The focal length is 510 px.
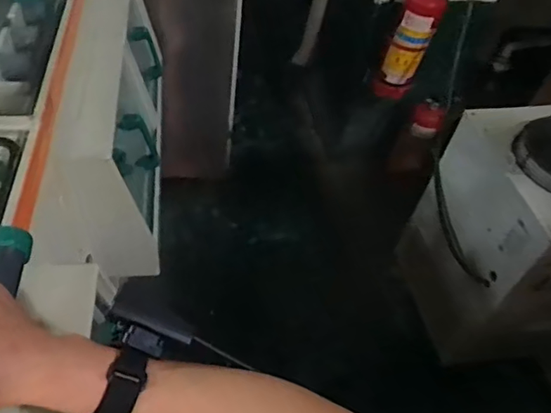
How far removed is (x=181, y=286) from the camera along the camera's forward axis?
2.054 metres

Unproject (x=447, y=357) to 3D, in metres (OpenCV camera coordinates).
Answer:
(0.612, 0.544, 1.928)

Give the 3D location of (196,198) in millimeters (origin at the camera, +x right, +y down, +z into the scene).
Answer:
(-329, -34, 2074)

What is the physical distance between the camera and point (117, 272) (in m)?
1.052

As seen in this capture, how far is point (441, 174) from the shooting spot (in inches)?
64.79

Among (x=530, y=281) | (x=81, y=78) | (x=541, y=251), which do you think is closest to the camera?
(x=81, y=78)

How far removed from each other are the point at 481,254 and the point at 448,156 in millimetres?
316

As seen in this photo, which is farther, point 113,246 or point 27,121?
point 113,246

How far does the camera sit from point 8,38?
856mm

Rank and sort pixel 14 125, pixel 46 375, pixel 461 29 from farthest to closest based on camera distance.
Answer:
pixel 461 29 → pixel 14 125 → pixel 46 375

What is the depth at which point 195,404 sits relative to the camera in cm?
37.2

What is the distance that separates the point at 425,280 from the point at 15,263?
4.972ft

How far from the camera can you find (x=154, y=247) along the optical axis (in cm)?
107.1

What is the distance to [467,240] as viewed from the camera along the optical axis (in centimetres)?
153.6

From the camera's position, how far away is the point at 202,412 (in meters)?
0.373

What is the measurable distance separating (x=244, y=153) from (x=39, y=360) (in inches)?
77.61

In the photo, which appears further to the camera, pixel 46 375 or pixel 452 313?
pixel 452 313

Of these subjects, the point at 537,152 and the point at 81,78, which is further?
the point at 537,152

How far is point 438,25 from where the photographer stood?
174.0cm

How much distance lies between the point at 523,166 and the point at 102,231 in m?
1.075

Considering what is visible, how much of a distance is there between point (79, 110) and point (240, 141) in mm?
1348

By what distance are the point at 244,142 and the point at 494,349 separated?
1244mm

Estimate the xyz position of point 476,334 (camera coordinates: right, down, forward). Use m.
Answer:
(0.638, 0.412, 1.726)
